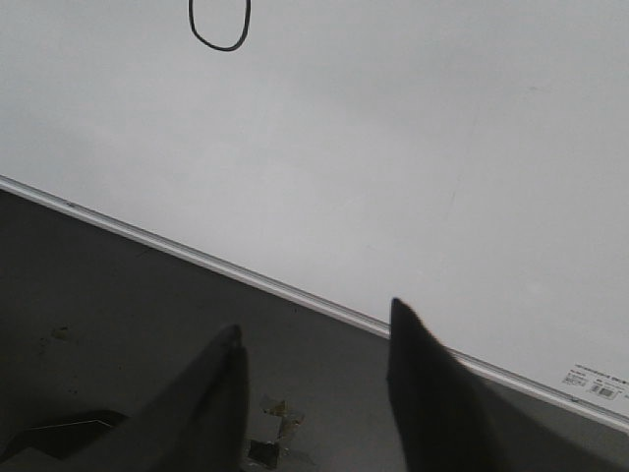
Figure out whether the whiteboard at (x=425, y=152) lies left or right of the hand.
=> right
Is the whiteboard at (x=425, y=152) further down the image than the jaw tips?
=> no
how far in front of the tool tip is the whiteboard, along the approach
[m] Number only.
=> 0.264
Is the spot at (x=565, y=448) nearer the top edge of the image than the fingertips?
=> no
